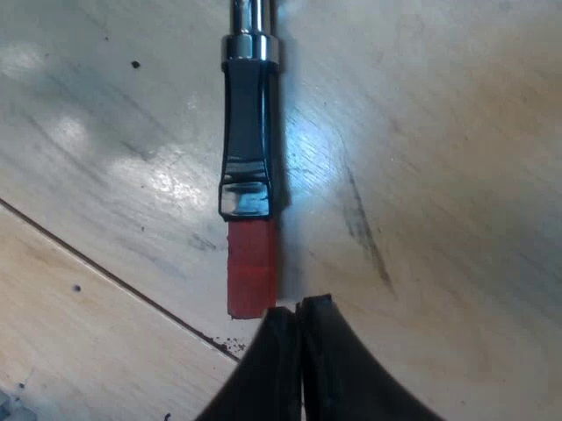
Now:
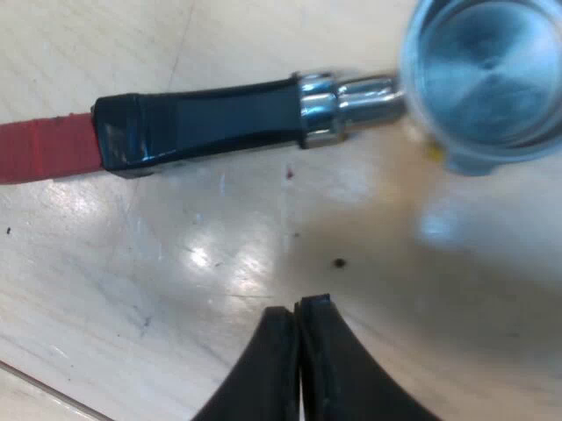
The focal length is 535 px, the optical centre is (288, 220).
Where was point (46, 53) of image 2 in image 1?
out of view
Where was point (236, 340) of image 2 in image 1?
[51, 116]
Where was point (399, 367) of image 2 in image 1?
[168, 151]
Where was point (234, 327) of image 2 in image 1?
[50, 105]
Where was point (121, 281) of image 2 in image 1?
out of view
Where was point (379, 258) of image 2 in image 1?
[162, 64]
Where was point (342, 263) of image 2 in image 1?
[135, 65]
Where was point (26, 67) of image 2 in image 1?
out of view
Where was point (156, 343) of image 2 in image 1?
out of view
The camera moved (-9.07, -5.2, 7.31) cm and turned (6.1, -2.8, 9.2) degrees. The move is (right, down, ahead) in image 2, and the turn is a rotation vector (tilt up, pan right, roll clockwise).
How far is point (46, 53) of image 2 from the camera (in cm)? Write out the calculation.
In image 1: out of view, so can't triangulate
Depth ≈ 21.2 cm
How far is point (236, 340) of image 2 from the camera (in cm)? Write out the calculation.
In image 1: (51, 116)
Lens distortion: small
With the camera's turn undone = (51, 116) rotated by (-6.1, 2.8, -9.2) degrees = (75, 211)
Shift in x = 75 - 236 = -161 px
Pixels from centre = 75 - 288 = -213 px
Depth = (focal length * move right - pixels from centre * move ahead) / shift = (535 * (-9.07) - (-213) * 7.31) / (-161) = (-4852.45 - (-1557.03)) / (-161) = -3295.42 / (-161) = 20.5 cm
